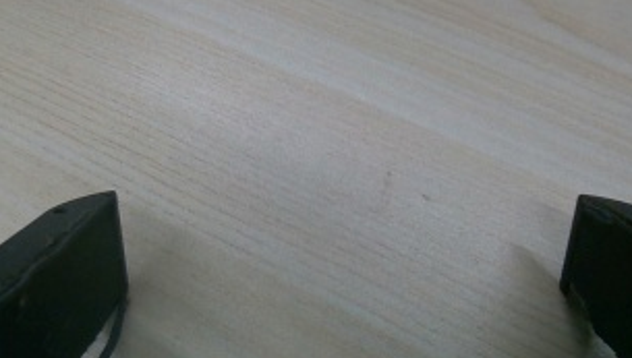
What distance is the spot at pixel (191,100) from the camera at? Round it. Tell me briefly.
Around 12 cm.

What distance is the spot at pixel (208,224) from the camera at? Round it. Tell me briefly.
Around 11 cm.

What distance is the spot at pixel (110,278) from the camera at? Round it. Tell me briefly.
Around 8 cm.

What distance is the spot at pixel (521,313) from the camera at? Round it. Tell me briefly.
Around 10 cm.

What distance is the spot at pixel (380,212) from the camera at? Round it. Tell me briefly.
Around 11 cm.

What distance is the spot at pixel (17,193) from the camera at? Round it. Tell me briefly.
Around 11 cm.

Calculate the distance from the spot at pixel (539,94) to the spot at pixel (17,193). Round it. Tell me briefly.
Best guess: 14 cm.

